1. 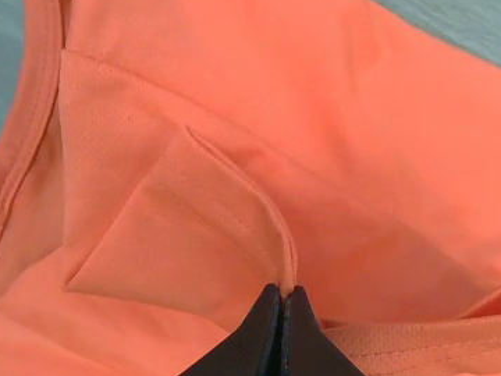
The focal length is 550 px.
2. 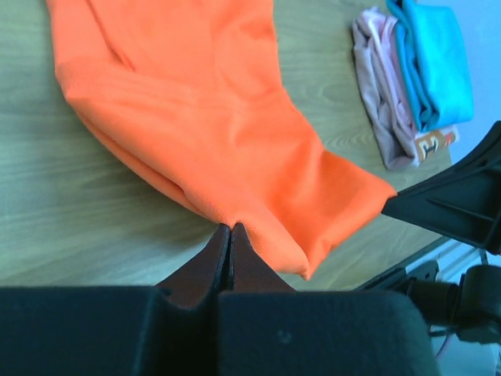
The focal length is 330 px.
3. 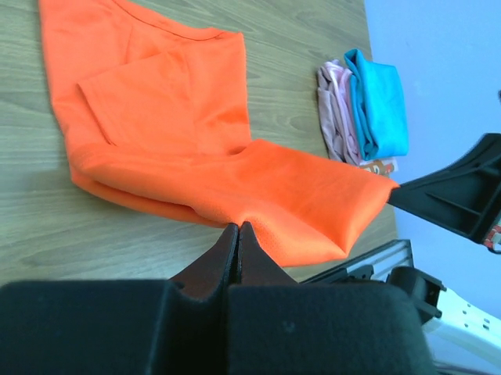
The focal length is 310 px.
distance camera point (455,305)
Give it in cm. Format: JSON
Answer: {"answer_cm": 44.6}
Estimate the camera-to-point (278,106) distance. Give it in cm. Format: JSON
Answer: {"answer_cm": 49.1}
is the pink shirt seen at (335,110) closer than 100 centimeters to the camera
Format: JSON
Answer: {"answer": true}
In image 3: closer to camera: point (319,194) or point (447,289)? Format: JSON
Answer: {"answer": "point (319,194)"}
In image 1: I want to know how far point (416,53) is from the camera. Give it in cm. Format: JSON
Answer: {"answer_cm": 22.4}
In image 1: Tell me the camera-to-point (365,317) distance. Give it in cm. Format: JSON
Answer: {"answer_cm": 21.7}
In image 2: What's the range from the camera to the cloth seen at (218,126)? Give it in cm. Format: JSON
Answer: {"answer_cm": 30.4}
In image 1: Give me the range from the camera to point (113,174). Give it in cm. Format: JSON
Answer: {"answer_cm": 21.9}
